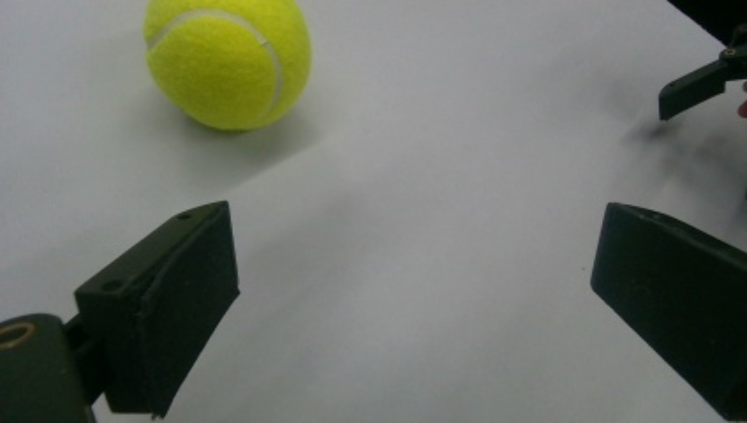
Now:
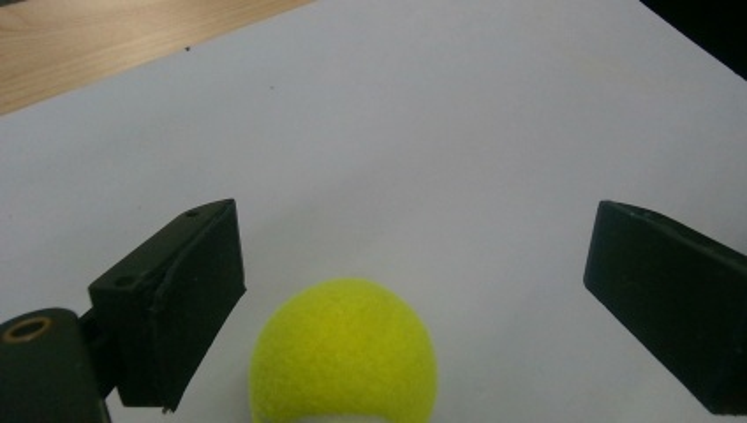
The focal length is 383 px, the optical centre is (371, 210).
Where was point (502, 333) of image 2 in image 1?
[396, 100]
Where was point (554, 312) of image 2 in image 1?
[444, 95]
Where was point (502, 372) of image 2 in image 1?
[392, 125]
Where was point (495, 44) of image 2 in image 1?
out of view
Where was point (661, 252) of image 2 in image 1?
on the gripper
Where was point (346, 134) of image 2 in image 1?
out of view
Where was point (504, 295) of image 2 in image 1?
[400, 76]
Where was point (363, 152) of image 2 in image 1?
out of view
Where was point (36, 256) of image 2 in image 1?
out of view
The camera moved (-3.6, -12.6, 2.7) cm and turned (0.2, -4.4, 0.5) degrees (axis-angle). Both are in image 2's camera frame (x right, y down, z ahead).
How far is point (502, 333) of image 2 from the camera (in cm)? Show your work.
Match in image 1: (396, 100)
Lens distortion: small
Corrected for the turn = (396, 100) rotated by (-0.2, 4.4, -0.5) degrees = (425, 100)
Shift in y = 100 − 333 = -233 px
Pixels from centre = 100 − 210 = -110 px
Depth = (focal length × move down − pixels from centre × move ahead) ÷ shift = (383 × (-12.6) − (-110) × 2.7) ÷ (-233) = (-4825.8 − (-297)) ÷ (-233) = -4528.8 ÷ (-233) = 19.4 cm
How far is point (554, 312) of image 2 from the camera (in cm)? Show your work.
Match in image 1: (444, 95)
Lens distortion: small
Corrected for the turn = (444, 95) rotated by (-0.2, 4.4, -0.5) degrees = (474, 94)
Shift in y = 94 − 312 = -218 px
Pixels from centre = 94 − 210 = -116 px
Depth = (focal length × move down − pixels from centre × move ahead) ÷ shift = (383 × (-12.6) − (-116) × 2.7) ÷ (-218) = (-4825.8 − (-313.2)) ÷ (-218) = -4512.6 ÷ (-218) = 20.7 cm
